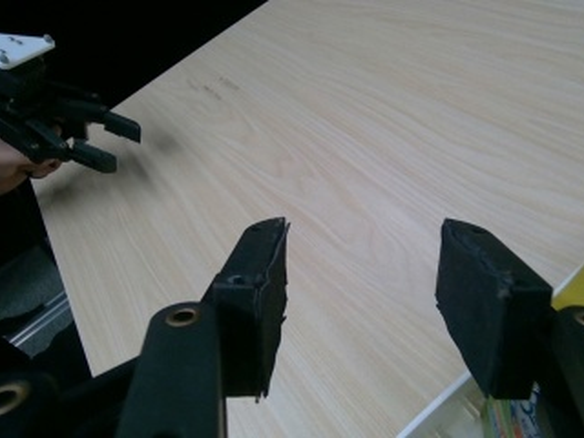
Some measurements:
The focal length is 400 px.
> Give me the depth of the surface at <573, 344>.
That's 5.7 cm.
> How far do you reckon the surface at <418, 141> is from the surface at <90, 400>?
I'd say 34.5 cm.
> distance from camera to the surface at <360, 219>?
Maybe 33.3 cm.
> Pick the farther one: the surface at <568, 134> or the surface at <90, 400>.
The surface at <568, 134>, by depth.
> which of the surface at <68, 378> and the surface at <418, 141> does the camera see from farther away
The farther one is the surface at <68, 378>.
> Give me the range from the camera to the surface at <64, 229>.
It's 48.4 cm away.
